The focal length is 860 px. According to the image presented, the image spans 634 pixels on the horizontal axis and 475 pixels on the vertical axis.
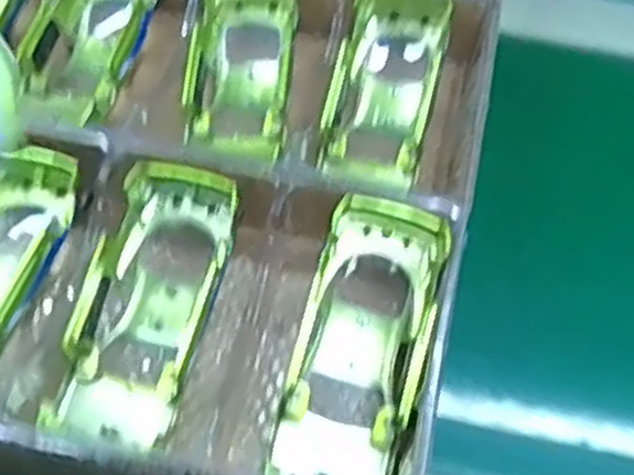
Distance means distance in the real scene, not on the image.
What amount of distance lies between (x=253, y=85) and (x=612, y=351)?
0.503 meters

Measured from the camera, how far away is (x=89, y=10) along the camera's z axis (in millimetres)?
498

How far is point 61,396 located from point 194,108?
0.167m

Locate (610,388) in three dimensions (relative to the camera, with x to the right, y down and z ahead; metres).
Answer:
(0.280, 0.145, 0.813)

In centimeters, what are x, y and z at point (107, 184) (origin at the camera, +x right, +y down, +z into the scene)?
(-9.5, -2.4, 39.3)

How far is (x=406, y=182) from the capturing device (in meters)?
0.445

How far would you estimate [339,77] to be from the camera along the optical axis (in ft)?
1.468

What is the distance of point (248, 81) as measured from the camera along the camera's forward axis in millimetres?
480

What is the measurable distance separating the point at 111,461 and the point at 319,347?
0.105 metres

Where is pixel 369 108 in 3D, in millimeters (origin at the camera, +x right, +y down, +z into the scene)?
(29, -69, 469)

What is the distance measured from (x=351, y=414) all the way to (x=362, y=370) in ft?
0.066

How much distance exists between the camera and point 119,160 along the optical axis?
398 millimetres

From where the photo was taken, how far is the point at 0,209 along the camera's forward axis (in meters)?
0.412

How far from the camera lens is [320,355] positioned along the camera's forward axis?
1.240ft

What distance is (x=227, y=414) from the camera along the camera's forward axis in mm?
368

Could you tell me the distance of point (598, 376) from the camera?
0.827 meters
